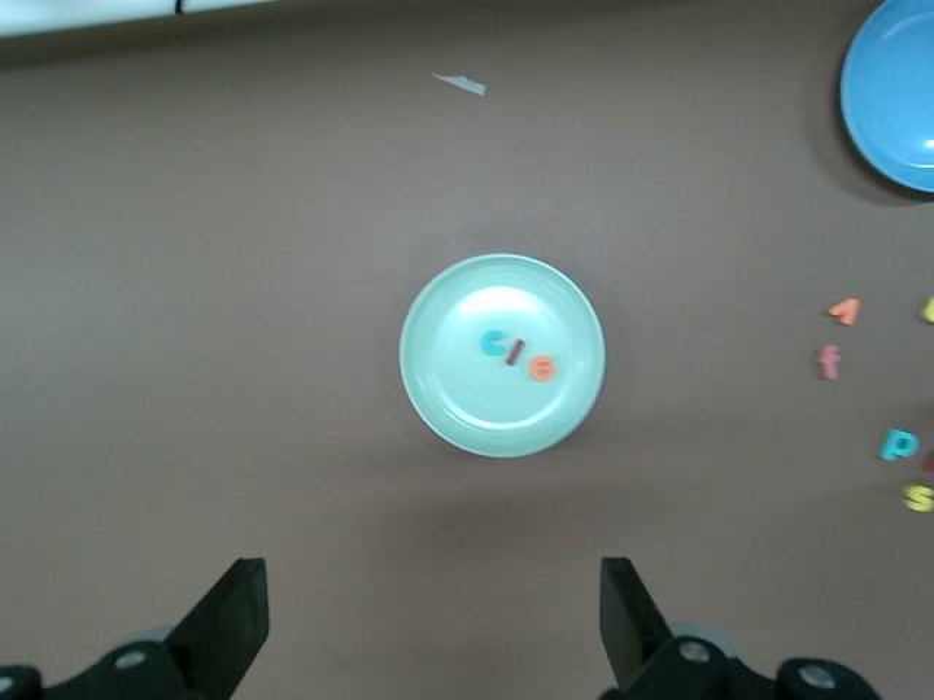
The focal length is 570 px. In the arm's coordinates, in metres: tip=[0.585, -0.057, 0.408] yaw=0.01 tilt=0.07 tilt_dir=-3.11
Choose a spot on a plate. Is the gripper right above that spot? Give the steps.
Plate: pixel (501, 346)
Spot straight below the gripper: (490, 382)
Error right in the image ≈ 0.011 m
Error up in the image ≈ 0.036 m
Image right, in the arm's axes = (cos(yaw), sin(yaw)) = (cos(0.01), sin(0.01)) = (1.000, 0.010)
Image up, in the arm's axes = (-sin(yaw), cos(yaw)) = (-0.010, 1.000)
Move = error right * image right + error up * image up = 0.011 * (1.000, 0.010) + 0.036 * (-0.010, 1.000) = (0.011, 0.036) m
New position = tip + move = (0.585, -0.057) + (0.011, 0.036) = (0.596, -0.021) m
Length of the move = sqrt(0.011^2 + 0.036^2) = 0.038 m
Lined up (within 0.02 m)? 0.038 >= 0.02, so no
